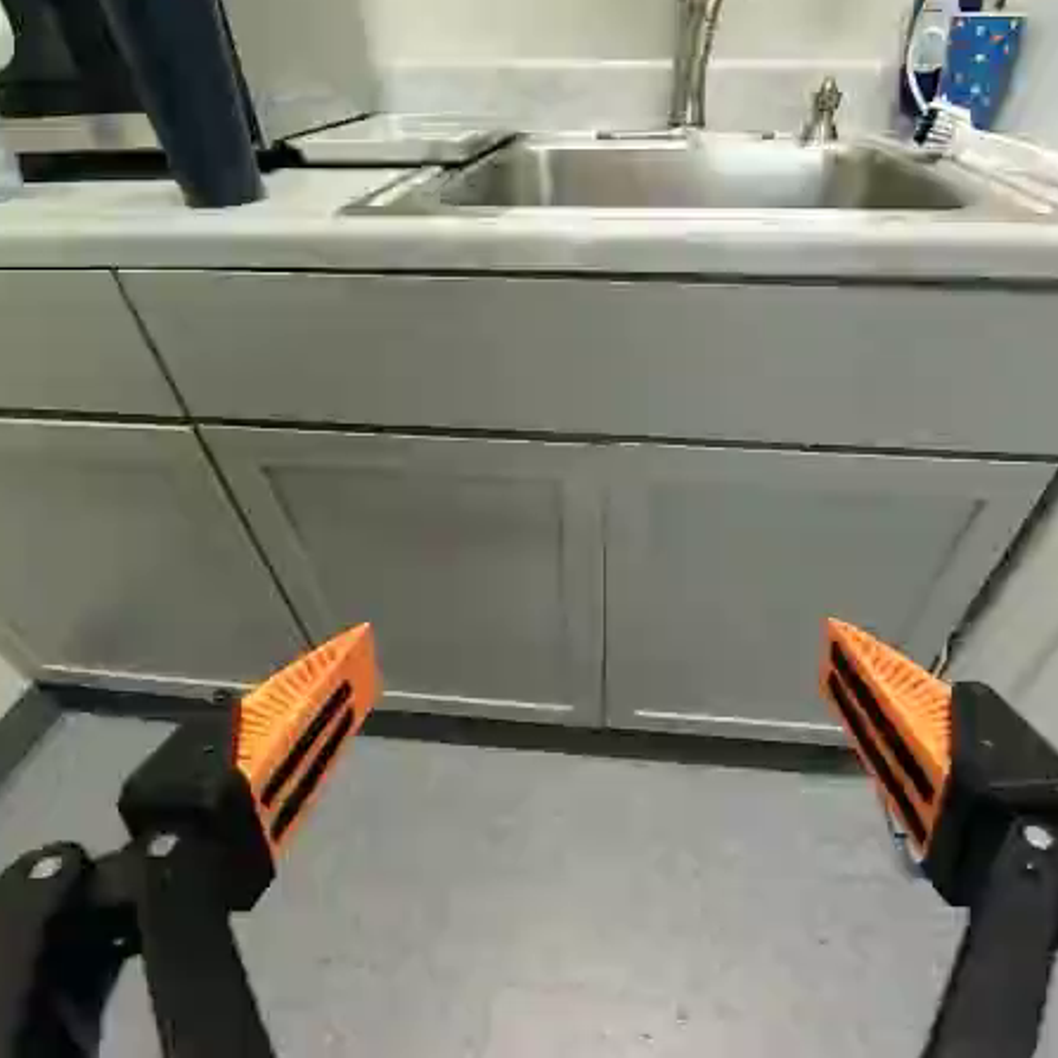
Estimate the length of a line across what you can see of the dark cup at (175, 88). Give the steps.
Physical size ≈ 7.4 cm
Endpoints: (142, 100), (232, 70)
Size in the image = sqrt((232 - 142)^2 + (100 - 70)^2) = 95 px
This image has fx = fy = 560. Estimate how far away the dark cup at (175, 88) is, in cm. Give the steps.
Distance from the camera = focal length * physical size / size in the image = 560 * 7.4 / 95 = 43.6 cm
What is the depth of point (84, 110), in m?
0.566
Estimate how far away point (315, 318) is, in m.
0.489
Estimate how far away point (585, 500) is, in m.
0.571
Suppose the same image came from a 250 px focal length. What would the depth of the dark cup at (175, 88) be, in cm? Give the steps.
Distance from the camera = focal length * physical size / size in the image = 250 * 7.4 / 95 = 19.5 cm
